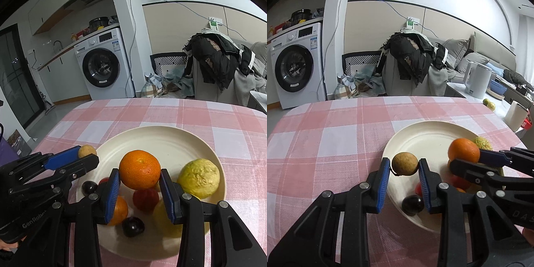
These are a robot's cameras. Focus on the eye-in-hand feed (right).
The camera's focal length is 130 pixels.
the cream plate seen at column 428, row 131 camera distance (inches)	10.9
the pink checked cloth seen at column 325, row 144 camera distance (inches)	9.4
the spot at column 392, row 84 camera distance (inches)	49.0
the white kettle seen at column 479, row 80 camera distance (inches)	29.6
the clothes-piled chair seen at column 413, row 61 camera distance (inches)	40.3
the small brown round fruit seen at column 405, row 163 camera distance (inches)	5.4
